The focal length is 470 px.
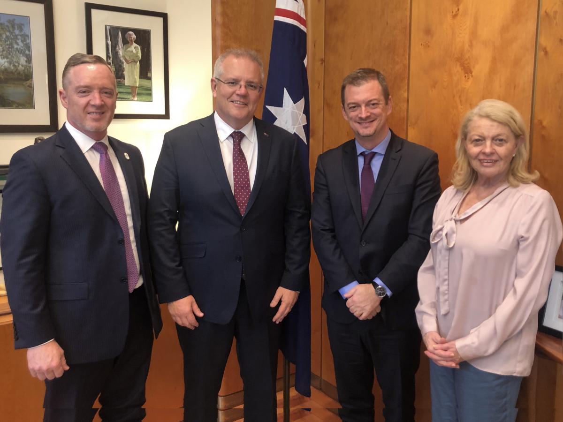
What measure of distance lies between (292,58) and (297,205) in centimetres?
90

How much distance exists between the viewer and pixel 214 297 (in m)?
1.79

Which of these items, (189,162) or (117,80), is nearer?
(189,162)

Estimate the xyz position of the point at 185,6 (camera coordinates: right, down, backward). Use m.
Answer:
(-0.60, -1.28, -2.91)

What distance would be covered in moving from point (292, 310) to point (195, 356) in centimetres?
48

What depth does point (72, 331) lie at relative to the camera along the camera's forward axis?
154 cm

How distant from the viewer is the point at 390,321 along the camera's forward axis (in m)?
1.85

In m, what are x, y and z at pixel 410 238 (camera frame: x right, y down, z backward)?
(0.50, 0.11, -1.81)

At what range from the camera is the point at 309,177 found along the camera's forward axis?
2406 millimetres

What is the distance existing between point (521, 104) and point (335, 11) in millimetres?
1325

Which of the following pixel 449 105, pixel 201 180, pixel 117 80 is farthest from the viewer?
pixel 117 80

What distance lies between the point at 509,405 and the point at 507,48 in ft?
4.59

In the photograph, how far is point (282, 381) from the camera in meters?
2.62

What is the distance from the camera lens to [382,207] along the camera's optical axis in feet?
5.97

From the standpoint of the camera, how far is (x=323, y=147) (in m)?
2.98

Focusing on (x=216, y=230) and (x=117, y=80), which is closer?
(x=216, y=230)

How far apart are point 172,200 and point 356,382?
3.51 ft

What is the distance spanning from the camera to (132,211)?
1.69m

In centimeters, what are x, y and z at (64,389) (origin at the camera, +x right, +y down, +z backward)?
(-73, 61, -158)

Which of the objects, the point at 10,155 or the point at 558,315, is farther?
the point at 10,155

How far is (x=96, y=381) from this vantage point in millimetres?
1648

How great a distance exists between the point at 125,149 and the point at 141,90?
118 centimetres

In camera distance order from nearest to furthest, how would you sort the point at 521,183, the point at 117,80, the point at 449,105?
the point at 521,183
the point at 449,105
the point at 117,80
